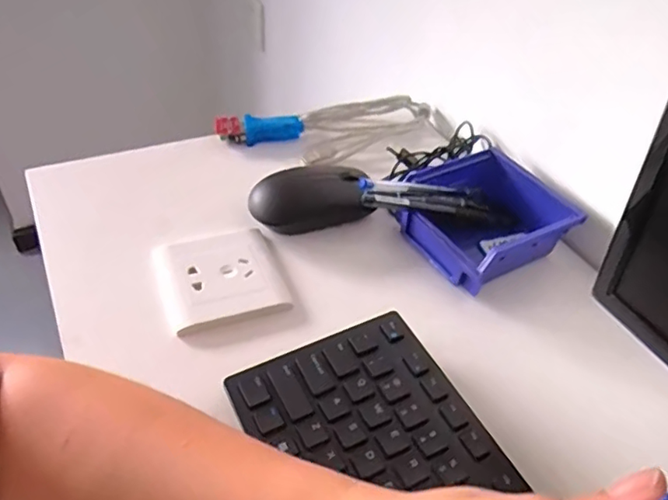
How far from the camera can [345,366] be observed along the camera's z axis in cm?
35.9

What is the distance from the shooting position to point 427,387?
35.1cm

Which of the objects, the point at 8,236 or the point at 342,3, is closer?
the point at 342,3

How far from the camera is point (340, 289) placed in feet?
1.436

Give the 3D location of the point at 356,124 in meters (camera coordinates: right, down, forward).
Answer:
(0.023, -0.130, 0.591)

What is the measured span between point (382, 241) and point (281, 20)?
29.43 inches

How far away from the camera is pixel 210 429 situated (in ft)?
0.863

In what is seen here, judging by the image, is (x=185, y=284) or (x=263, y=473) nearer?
(x=263, y=473)

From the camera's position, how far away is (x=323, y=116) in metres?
0.582

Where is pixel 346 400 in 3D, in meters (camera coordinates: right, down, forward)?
(0.007, 0.090, 0.341)

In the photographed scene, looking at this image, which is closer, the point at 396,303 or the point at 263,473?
the point at 263,473

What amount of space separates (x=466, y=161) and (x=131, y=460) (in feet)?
1.193

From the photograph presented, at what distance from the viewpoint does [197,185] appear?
0.505m

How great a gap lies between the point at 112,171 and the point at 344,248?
219 millimetres

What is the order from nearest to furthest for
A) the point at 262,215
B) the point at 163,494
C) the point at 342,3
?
the point at 163,494 < the point at 262,215 < the point at 342,3

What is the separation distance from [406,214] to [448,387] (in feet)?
0.517

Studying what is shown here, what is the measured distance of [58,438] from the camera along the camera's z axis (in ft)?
0.838

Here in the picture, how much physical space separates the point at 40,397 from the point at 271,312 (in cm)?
16.9

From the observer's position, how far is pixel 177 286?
0.411 metres

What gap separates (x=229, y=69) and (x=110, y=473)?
902 millimetres

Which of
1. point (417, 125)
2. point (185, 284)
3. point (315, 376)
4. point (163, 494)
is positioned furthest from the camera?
point (417, 125)

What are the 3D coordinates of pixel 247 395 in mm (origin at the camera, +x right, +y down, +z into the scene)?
(-52, 88, 342)

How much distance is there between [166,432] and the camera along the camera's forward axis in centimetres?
25.6
